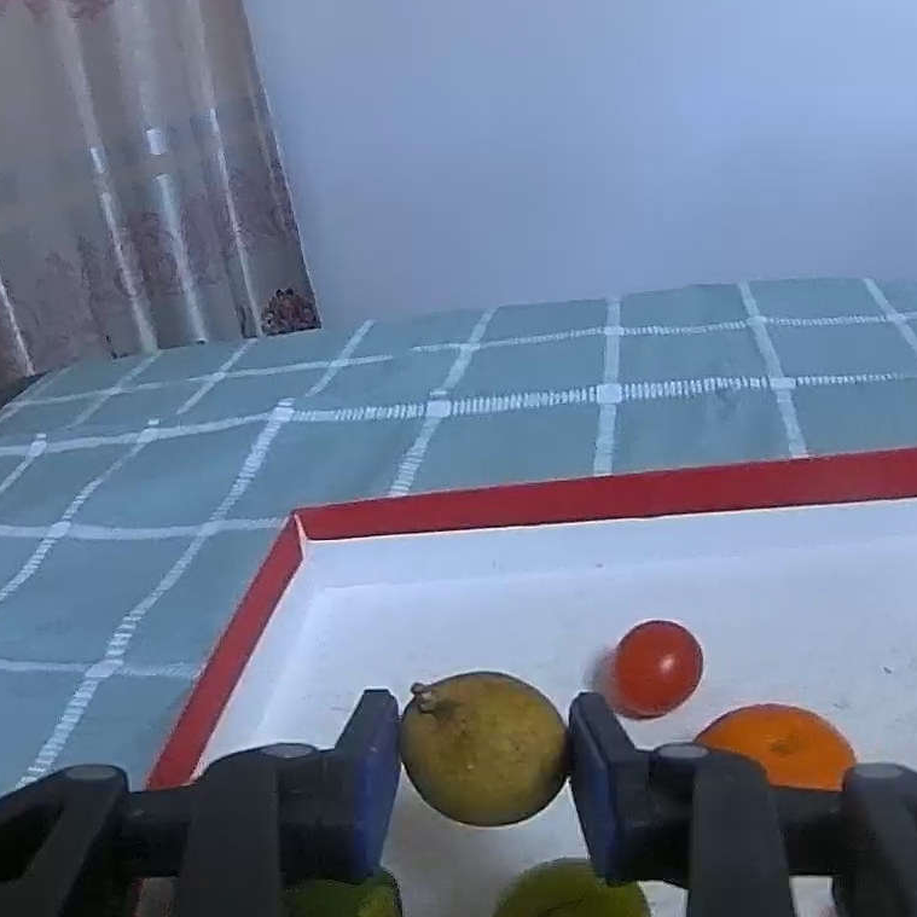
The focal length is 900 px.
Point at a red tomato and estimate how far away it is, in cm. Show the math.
Pixel: (660, 657)
Edge pixels: (642, 718), (670, 621)
Size in the image = √((670 - 642)² + (718 - 621)²) = 101 px
True size ≈ 2.9 cm
Depth = focal length × true size / size in the image = 900 × 2.9 / 101 = 25.8 cm
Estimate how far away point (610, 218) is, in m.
1.103
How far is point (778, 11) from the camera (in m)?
0.891
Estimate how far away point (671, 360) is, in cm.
49.7
